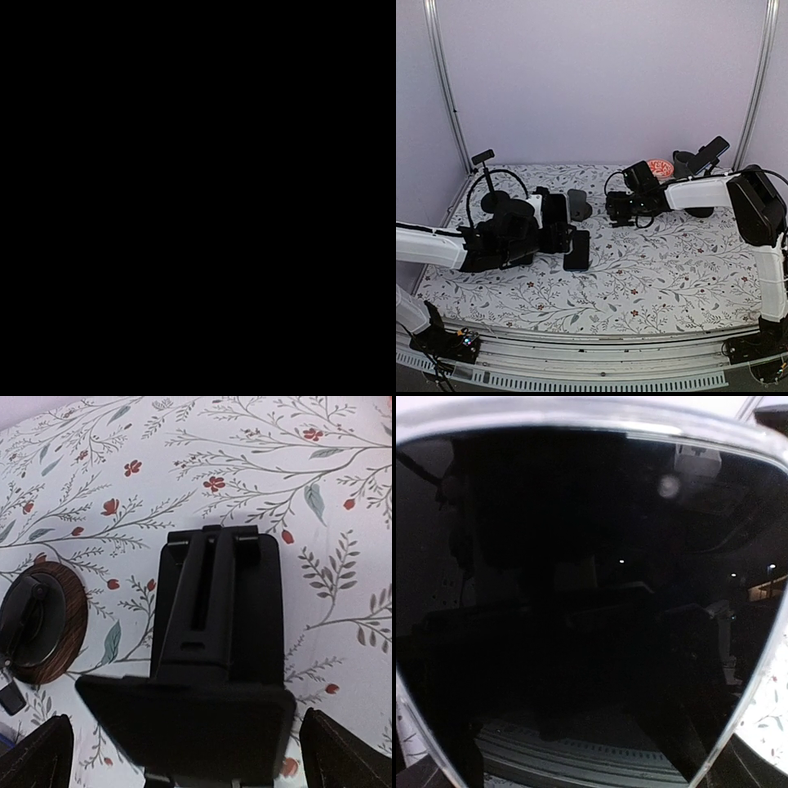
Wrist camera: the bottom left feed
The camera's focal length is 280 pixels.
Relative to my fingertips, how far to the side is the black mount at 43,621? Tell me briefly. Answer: Looks like 10 cm to the left.
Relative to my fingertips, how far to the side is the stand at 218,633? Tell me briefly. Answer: Looks like 1 cm to the right.
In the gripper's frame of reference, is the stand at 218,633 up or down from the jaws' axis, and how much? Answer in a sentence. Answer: Jog 4 cm up.
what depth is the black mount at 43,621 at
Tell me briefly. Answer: 17 cm.
